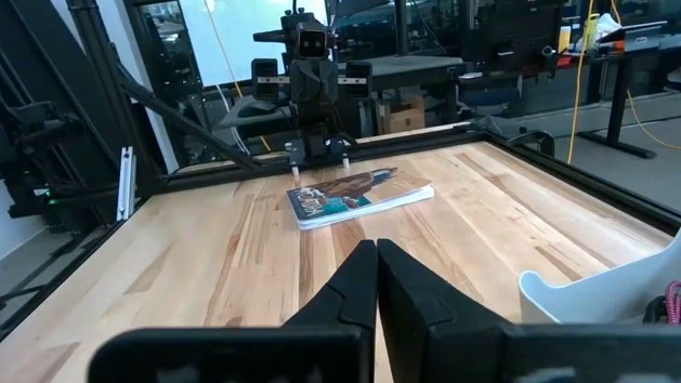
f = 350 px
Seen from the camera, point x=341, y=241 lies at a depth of forty-six centimetres.
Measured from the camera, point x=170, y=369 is four centimetres away.
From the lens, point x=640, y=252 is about thirty-five centimetres away.
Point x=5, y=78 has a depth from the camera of two hundred sixteen centimetres.
